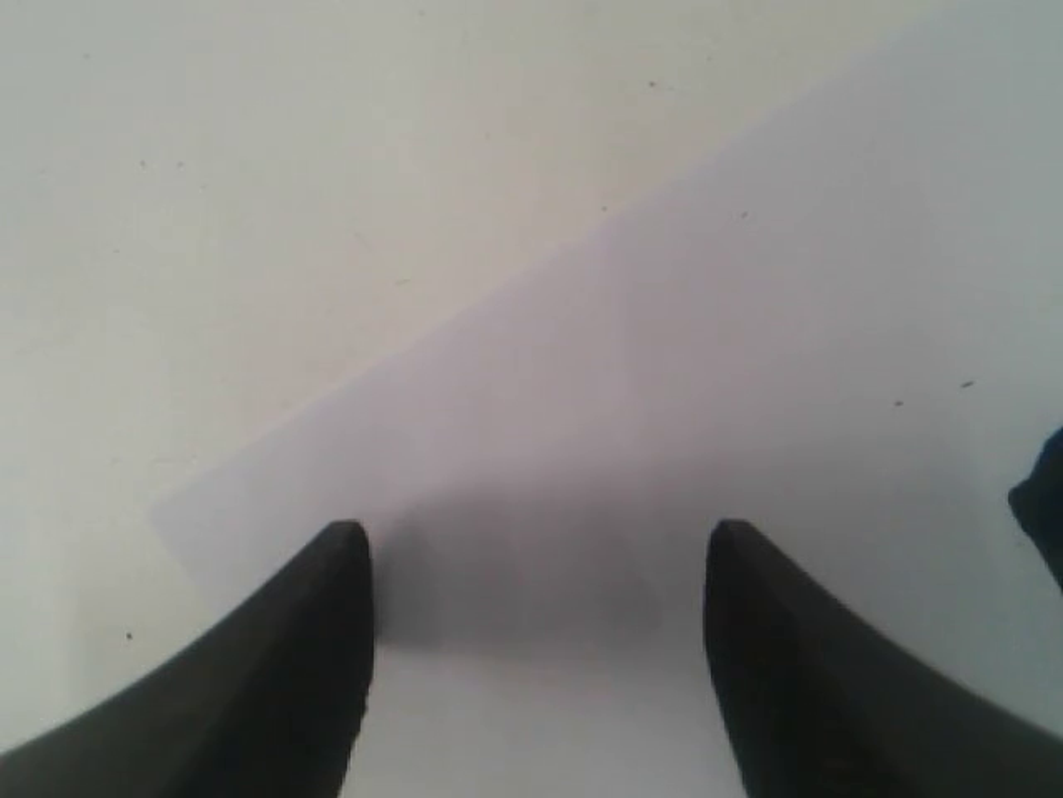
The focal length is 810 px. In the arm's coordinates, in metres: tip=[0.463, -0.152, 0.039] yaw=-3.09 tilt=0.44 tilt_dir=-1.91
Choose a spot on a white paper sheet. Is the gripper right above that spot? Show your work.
White paper sheet: at (700, 383)
Going straight down, the gripper lands at: (525, 563)
Offset right in the picture ≈ 0.030 m
Offset up in the picture ≈ 0.030 m
Picture right, in the arm's axes = (cos(yaw), sin(yaw)) = (cos(-3.09), sin(-3.09)) = (-0.999, -0.052)
Picture up, in the arm's axes = (-sin(yaw), cos(yaw)) = (0.052, -0.999)
Move = offset right × picture right + offset up × picture up = 0.030 × (-0.999, -0.052) + 0.030 × (0.052, -0.999) = (-0.028, -0.032) m
Target = tip + move = (0.463, -0.152) + (-0.028, -0.032) = (0.435, -0.184) m
Length of the move = √((-0.028)² + (-0.032)²) = 0.043 m
Lined up (within 0.02 m)? 0.043 ≥ 0.02, so no
